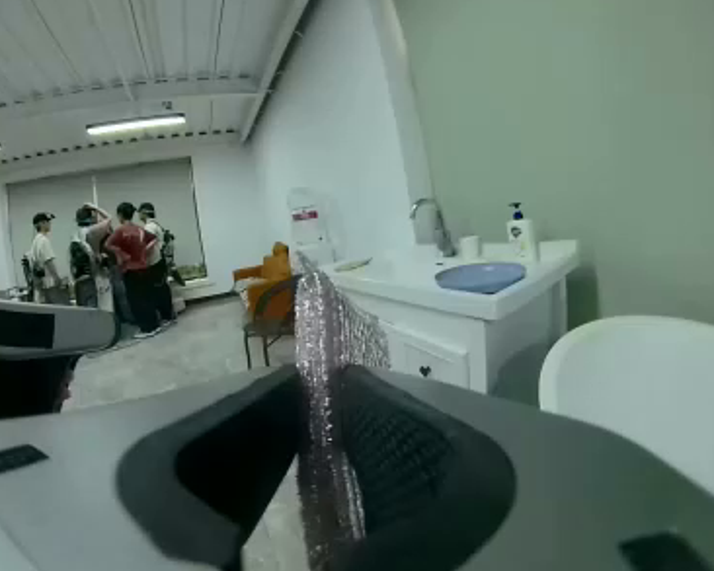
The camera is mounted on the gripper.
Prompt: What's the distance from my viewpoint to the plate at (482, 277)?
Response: Roughly 0.87 m.

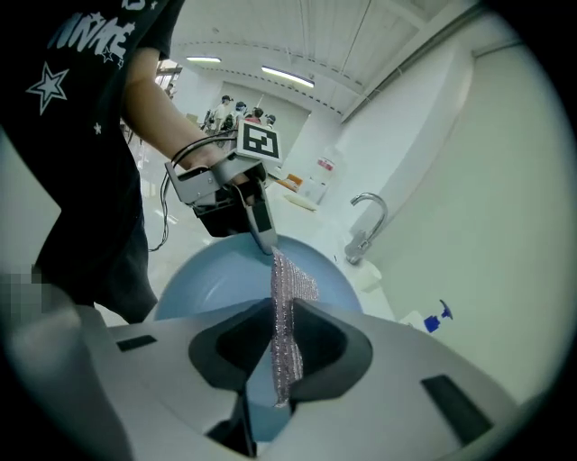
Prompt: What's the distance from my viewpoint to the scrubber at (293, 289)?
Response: Roughly 0.11 m.

